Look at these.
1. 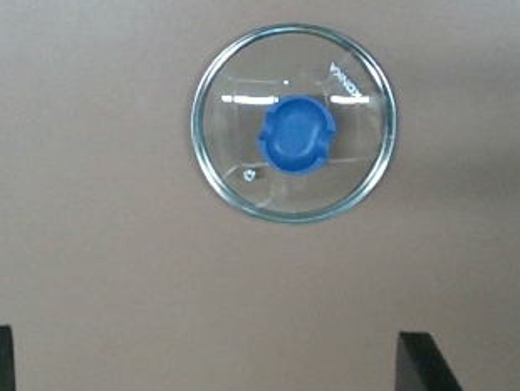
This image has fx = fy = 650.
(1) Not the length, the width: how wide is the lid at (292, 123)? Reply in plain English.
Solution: The lid at (292, 123) is roughly 173 mm across.
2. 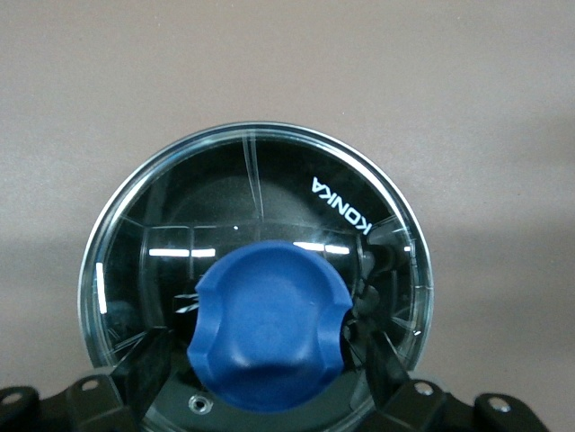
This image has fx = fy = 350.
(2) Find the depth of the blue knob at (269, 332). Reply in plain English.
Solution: The blue knob at (269, 332) has a depth from the camera of 125 mm.
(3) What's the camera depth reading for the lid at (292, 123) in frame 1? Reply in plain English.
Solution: Looking through the camera, the lid at (292, 123) in frame 1 is about 504 mm away.
